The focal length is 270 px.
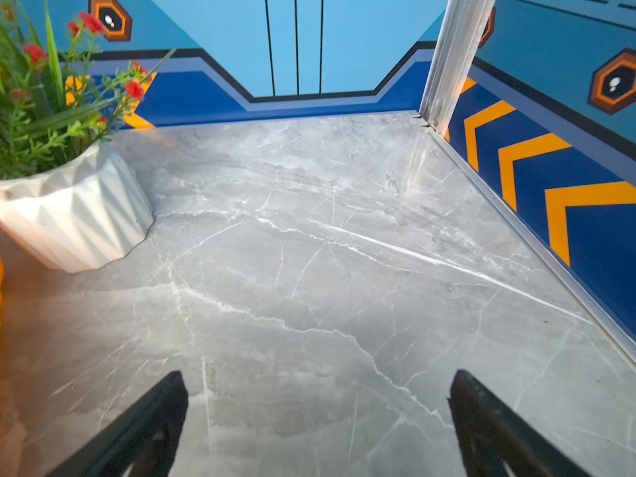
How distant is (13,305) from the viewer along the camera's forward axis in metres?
0.197

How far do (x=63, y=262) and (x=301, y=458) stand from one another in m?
0.218

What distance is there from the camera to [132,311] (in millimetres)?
196

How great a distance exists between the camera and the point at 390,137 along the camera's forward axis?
368 mm

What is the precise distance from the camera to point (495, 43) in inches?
13.57

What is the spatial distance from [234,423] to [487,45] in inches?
19.02

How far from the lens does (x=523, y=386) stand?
0.171 metres

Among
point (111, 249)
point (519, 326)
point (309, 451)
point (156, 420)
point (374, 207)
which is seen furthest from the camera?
point (374, 207)

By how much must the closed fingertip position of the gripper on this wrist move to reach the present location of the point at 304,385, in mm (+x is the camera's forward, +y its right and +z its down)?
(72, -9, 36)

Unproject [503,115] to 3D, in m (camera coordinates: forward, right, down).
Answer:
(0.347, 0.242, -0.151)

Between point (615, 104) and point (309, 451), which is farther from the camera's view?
point (615, 104)

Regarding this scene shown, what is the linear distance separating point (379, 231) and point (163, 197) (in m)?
0.223

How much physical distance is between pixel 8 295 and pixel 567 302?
0.429m

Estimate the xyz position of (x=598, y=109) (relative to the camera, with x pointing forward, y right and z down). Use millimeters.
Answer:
(246, 261, -112)

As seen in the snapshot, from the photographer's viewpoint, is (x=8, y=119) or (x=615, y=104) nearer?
(x=8, y=119)

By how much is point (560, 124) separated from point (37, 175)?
0.455 meters

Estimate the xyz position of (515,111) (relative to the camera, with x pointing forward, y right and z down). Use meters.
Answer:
(0.329, 0.245, -0.147)

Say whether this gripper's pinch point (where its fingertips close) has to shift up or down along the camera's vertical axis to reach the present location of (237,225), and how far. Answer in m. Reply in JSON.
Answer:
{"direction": "up", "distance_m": 0.060}

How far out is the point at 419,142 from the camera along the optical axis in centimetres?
36.1

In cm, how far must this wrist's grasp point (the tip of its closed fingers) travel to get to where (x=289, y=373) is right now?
8.4

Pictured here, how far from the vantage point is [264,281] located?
8.48 inches

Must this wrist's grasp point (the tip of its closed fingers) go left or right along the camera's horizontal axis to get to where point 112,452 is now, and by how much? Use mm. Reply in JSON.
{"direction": "left", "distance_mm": 49}

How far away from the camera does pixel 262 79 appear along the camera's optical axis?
39.7 centimetres

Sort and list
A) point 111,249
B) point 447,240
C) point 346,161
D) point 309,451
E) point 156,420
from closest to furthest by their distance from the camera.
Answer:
point 156,420, point 309,451, point 111,249, point 447,240, point 346,161

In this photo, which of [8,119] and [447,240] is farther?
[447,240]

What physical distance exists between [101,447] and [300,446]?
11.2cm

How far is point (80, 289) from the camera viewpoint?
0.678ft
